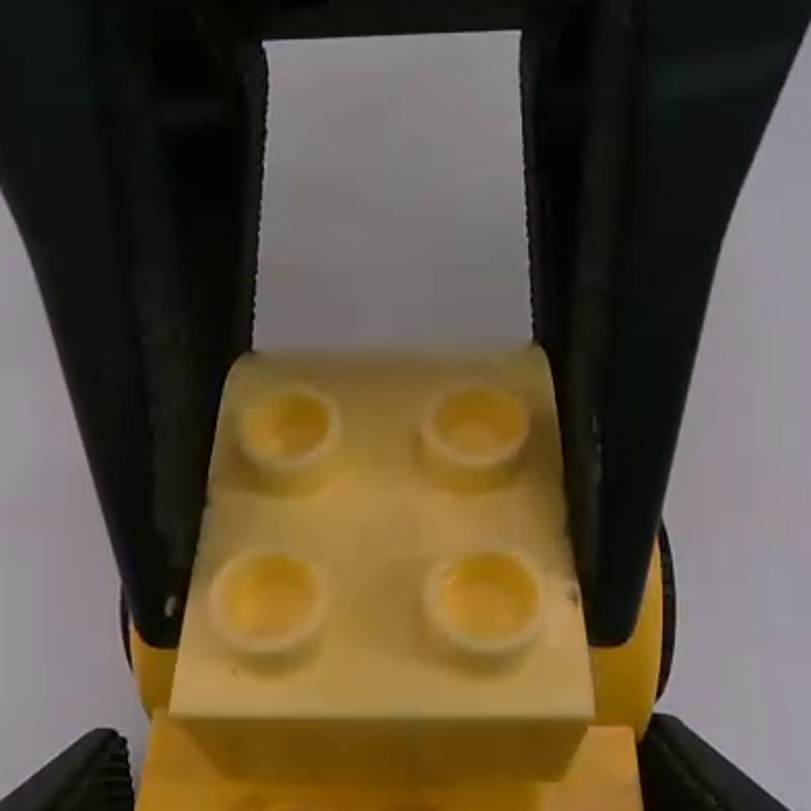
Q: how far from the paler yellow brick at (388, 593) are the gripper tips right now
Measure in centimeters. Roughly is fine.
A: 3 cm
